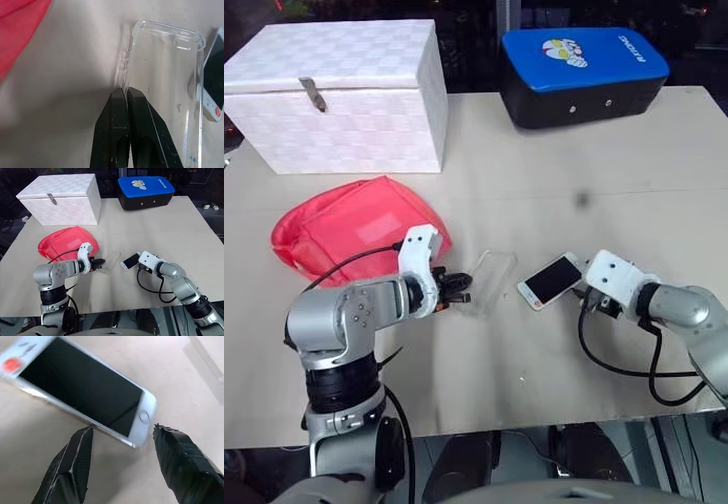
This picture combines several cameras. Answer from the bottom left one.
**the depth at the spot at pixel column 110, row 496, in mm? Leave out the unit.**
90

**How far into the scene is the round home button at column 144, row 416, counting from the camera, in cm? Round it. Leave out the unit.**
12

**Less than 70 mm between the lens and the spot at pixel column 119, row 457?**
nope

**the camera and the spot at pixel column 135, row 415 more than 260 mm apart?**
nope

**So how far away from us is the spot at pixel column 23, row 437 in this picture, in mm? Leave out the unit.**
83

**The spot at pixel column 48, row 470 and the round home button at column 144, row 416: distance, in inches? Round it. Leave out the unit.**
3

